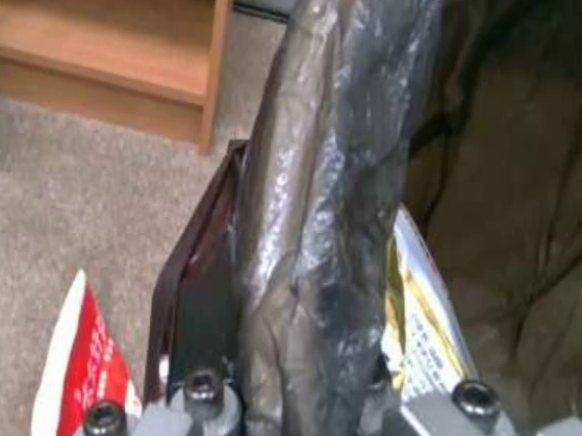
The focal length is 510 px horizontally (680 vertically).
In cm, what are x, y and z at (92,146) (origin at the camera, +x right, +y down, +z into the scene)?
(-25.6, -7.0, 63.7)

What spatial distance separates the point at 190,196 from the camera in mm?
631

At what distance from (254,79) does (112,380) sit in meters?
0.453

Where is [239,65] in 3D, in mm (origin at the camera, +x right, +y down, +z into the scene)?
(-81, -180, 813)

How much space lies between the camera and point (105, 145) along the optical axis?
64.5cm

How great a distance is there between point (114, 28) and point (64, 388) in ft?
1.370

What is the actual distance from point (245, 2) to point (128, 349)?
57.0 centimetres

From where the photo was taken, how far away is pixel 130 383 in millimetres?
472

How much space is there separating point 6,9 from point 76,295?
0.381m

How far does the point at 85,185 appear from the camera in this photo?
599 millimetres

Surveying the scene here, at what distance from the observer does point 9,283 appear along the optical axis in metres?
0.502

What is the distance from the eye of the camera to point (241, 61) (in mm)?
818

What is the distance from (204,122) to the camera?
0.652 meters

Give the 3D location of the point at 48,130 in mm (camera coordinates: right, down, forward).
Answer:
(-315, -86, 635)

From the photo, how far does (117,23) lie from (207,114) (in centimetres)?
17.4

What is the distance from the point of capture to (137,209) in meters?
0.598

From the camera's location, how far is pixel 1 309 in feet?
1.593

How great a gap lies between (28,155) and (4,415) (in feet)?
0.880
